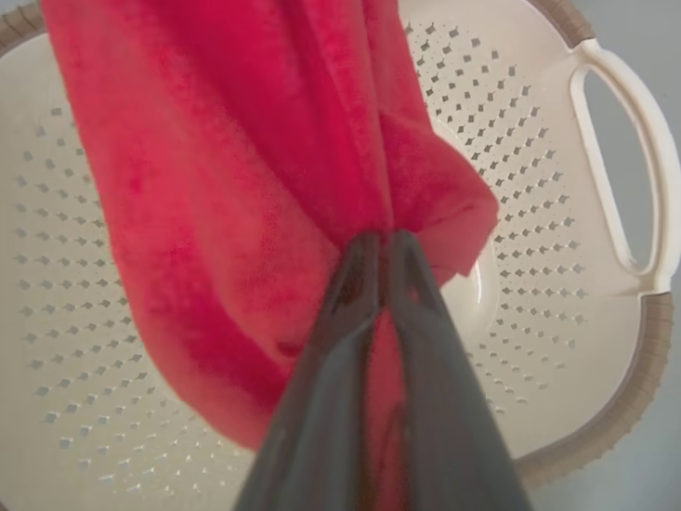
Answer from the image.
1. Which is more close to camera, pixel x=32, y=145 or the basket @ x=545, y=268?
Pixel x=32, y=145.
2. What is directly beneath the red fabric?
a cream plastic basket
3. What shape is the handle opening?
a long oval
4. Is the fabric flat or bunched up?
bunched up and hanging
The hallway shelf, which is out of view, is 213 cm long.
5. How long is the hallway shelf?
The hallway shelf is 213 cm long.
